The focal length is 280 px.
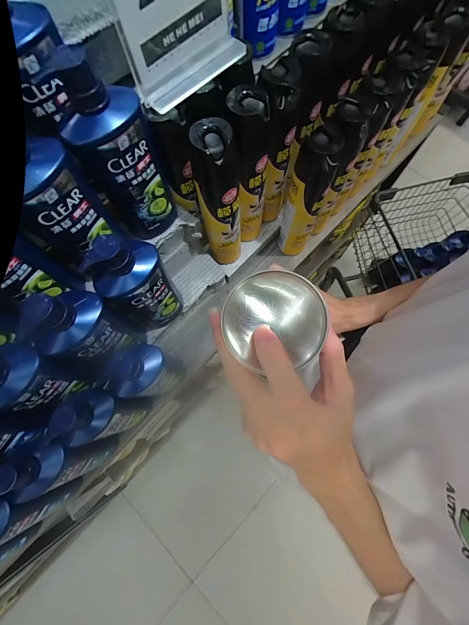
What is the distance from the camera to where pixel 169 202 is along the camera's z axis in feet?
1.365

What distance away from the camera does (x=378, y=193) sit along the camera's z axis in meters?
0.838

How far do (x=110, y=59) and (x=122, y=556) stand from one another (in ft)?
6.182

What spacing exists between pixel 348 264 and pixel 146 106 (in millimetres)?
1310

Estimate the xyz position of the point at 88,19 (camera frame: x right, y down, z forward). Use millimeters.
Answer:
(-177, -355, 337)

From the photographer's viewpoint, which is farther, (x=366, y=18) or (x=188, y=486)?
(x=188, y=486)

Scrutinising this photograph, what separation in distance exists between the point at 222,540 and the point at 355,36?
1.742 meters

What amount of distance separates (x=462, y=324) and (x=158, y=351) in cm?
36.4

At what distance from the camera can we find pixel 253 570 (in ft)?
4.254

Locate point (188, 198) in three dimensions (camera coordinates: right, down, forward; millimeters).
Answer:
(-76, -191, 464)

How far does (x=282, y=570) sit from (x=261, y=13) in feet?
6.357

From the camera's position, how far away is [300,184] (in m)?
0.438

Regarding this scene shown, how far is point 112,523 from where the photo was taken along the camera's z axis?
138.5cm

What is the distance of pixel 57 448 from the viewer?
38.8 cm

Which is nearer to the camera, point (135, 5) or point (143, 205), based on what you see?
point (135, 5)

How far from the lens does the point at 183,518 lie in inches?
52.06

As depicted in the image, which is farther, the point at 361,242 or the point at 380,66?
the point at 361,242

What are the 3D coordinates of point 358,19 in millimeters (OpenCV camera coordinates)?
(170, -401, 379)

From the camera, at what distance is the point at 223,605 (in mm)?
1176

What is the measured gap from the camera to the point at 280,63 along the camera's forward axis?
366 mm

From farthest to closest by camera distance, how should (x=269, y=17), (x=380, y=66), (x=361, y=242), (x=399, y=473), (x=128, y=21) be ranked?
1. (x=361, y=242)
2. (x=380, y=66)
3. (x=269, y=17)
4. (x=128, y=21)
5. (x=399, y=473)

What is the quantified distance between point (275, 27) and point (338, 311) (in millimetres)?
455

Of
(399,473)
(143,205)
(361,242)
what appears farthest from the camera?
(361,242)
